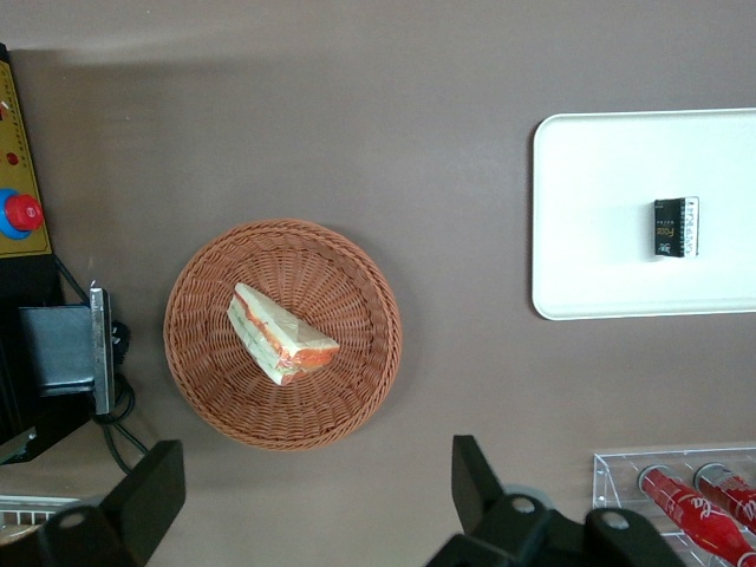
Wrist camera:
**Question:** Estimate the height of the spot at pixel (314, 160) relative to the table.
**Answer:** ~0.000 metres

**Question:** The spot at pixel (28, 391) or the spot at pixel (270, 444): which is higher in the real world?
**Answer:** the spot at pixel (28, 391)

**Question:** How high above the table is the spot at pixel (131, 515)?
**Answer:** ~0.511 metres

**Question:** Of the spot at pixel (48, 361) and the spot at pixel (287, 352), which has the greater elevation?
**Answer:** the spot at pixel (287, 352)

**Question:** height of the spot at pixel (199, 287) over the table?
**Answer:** ~0.030 metres

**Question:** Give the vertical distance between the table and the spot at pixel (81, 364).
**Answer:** ~0.060 metres

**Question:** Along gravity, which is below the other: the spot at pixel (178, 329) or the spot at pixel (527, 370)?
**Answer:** the spot at pixel (527, 370)

